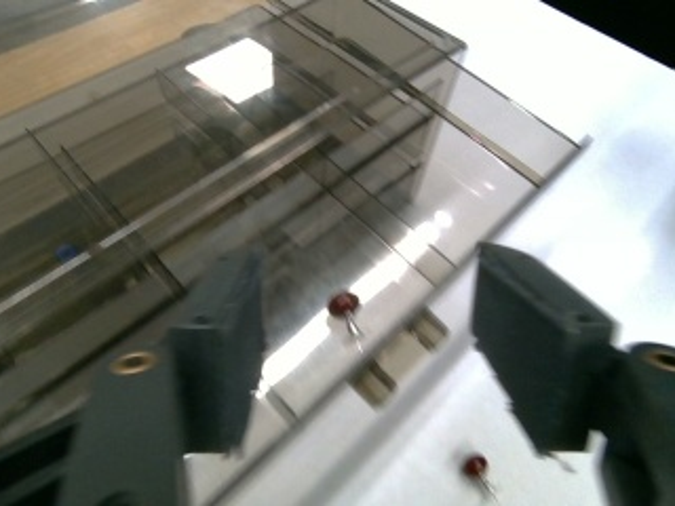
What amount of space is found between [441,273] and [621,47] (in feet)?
0.96

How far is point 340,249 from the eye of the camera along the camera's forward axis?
0.816 feet

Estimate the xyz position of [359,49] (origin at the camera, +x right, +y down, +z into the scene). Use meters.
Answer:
(0.011, -0.099, 0.224)

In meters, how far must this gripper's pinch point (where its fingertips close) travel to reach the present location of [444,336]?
0.04

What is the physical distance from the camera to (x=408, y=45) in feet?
0.65

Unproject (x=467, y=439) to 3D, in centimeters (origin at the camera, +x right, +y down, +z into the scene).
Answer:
(5.9, 8.5, 20.9)

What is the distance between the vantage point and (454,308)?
245 millimetres

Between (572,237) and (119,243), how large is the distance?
0.25m

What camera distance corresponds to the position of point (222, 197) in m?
0.14

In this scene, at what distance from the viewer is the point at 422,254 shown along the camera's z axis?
0.859ft

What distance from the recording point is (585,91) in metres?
0.36

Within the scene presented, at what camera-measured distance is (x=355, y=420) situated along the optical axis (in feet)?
0.69

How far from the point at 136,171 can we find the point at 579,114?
0.31 meters

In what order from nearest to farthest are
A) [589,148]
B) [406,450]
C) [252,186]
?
[252,186] → [406,450] → [589,148]

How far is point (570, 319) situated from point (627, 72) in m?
0.39

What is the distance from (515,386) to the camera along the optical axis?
86 mm

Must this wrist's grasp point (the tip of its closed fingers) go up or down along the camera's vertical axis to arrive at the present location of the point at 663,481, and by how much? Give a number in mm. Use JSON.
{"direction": "down", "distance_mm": 20}

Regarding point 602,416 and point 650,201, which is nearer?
point 602,416

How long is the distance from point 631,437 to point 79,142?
0.831 ft

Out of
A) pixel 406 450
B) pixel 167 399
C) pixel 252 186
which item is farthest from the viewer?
pixel 406 450

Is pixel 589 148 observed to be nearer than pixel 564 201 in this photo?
No

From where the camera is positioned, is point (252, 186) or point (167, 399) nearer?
point (167, 399)

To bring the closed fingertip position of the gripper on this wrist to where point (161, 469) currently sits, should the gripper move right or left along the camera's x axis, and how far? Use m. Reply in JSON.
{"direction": "left", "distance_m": 0.025}

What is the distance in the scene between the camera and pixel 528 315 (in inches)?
3.16

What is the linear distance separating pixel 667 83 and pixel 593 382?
1.322 feet

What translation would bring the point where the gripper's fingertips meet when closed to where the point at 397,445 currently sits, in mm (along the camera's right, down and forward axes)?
(21, 79, 91)

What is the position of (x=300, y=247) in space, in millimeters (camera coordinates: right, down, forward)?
(-17, -2, 211)
